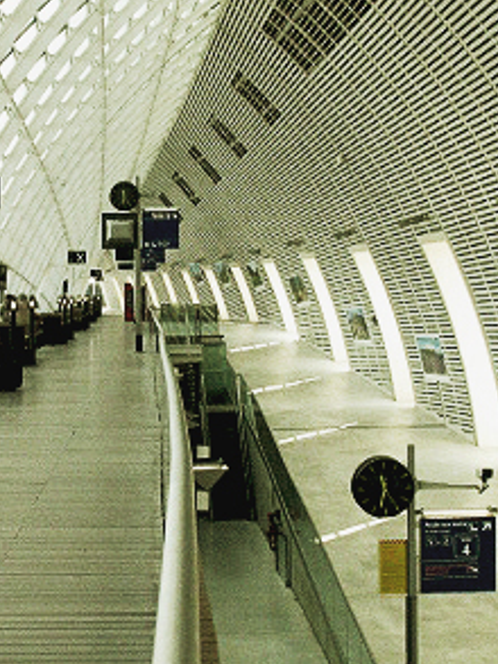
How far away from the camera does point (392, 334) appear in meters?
44.2

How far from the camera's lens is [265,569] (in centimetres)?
2989

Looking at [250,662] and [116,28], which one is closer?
[250,662]

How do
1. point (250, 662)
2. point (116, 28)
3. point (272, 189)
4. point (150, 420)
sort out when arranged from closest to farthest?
point (150, 420), point (250, 662), point (116, 28), point (272, 189)

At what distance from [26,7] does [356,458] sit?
1652 cm

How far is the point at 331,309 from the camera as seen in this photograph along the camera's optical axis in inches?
2081

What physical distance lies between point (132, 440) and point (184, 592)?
12704 mm

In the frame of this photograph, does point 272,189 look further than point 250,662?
Yes

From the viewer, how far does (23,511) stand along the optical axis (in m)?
11.3

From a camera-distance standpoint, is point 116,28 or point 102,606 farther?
point 116,28

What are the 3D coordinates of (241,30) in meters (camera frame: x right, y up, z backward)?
(-0.29, 10.48, -43.89)

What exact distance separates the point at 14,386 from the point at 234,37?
24681 mm

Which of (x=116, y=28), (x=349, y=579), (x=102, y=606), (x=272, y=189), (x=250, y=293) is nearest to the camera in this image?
(x=102, y=606)

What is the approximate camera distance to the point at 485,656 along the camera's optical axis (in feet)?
75.2

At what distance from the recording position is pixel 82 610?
7.81 metres

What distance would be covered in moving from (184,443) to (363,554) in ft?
71.8

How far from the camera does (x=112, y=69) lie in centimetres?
4510

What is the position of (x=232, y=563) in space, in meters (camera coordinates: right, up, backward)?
(-0.43, -5.59, -30.73)

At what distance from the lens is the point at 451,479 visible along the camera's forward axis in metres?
32.4

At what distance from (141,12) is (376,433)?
1583cm

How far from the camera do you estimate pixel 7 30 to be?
91.7 feet

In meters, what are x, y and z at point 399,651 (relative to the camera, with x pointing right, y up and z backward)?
(2.79, -5.96, -24.02)

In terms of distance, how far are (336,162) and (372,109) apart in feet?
21.4
